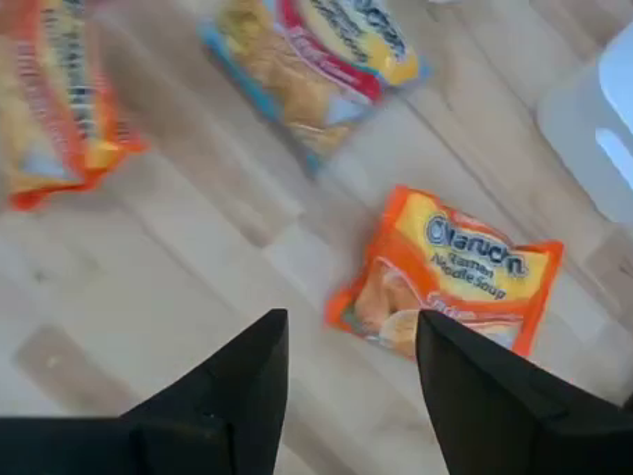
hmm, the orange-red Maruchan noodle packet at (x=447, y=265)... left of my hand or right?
right
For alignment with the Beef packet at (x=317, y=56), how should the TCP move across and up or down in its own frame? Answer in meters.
left 0.007 meters, then up 0.073 meters
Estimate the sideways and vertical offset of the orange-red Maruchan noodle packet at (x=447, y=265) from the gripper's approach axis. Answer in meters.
right 0.082 meters, then down 0.060 meters
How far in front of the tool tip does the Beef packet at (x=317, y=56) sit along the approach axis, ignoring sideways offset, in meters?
0.227 meters
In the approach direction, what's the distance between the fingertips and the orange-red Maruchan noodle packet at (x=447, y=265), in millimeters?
186 millimeters
